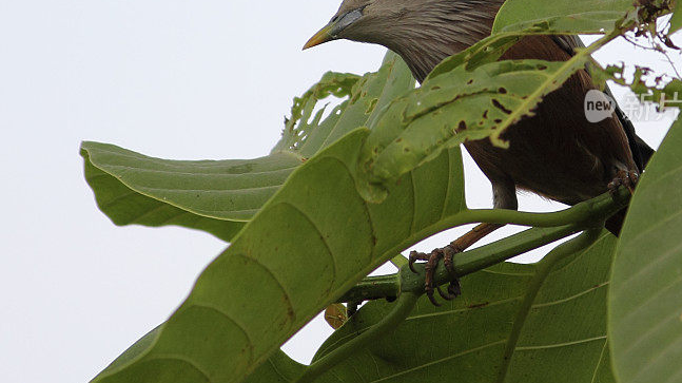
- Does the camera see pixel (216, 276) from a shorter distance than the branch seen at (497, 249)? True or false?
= True.
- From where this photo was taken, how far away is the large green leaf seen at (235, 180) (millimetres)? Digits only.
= 388
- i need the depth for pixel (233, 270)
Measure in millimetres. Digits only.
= 288
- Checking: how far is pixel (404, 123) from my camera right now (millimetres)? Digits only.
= 292
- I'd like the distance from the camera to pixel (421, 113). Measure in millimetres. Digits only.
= 291
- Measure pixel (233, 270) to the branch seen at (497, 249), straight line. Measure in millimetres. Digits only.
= 75
